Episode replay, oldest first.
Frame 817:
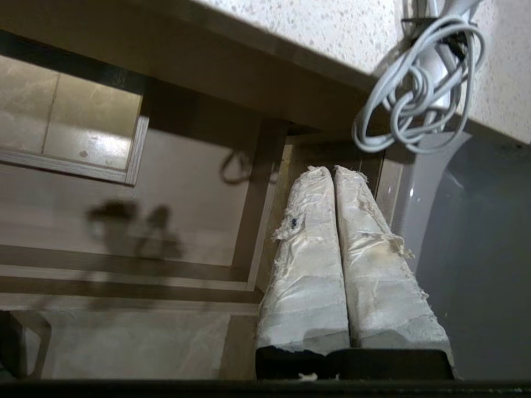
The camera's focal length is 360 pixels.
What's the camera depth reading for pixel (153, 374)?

1017 mm

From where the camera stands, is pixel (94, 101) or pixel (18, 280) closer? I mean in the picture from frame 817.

pixel (18, 280)

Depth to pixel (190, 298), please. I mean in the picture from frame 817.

632 mm

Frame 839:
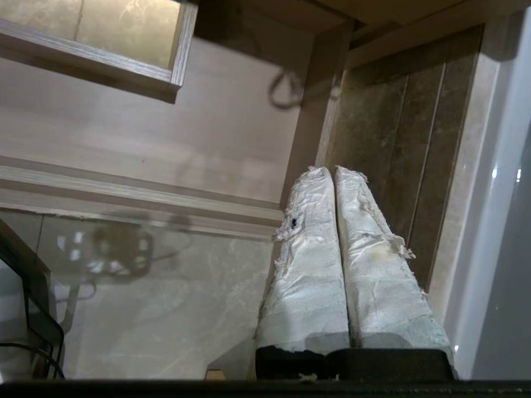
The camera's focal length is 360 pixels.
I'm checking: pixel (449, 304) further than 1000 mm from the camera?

no

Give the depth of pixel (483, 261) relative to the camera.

479 mm

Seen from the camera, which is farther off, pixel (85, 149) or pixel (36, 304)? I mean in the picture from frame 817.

pixel (85, 149)

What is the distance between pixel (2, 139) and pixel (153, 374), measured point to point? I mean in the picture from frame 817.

706 mm

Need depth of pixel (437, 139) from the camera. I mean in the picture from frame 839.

508 mm

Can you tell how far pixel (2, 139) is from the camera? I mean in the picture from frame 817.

642 mm

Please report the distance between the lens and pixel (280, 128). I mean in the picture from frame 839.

693 mm

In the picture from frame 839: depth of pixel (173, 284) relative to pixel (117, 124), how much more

315 mm

